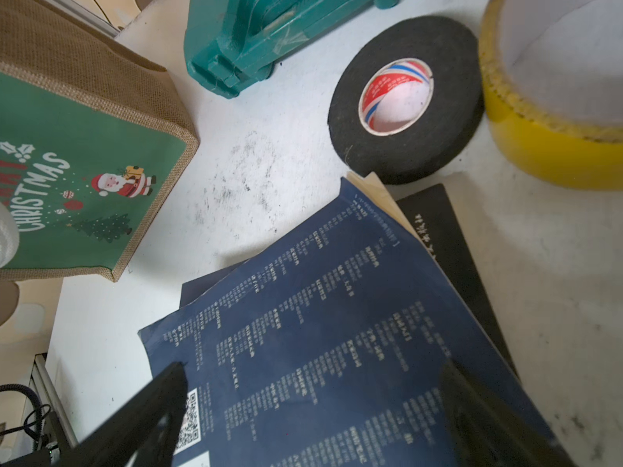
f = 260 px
depth of the spot at [174, 298]
Use cm. Digits only.

28.8

How far is the spot at [255, 176] away from the spot at [339, 26], in cm? Digits only.

13.1

Less than 40 centimeters between the lens and the spot at [65, 44]?

yes

Please report the distance between the lens and the spot at [255, 176]. Use cm. Digits only.

23.8

How far away does the spot at [366, 316] sit from the point where this was shot, in cm? Digits only.

12.6

The spot at [339, 26] — depth, in cm? Digits only.

20.3

Give me the range from the camera to the spot at [547, 409]. Use cm. Digits only.

11.4

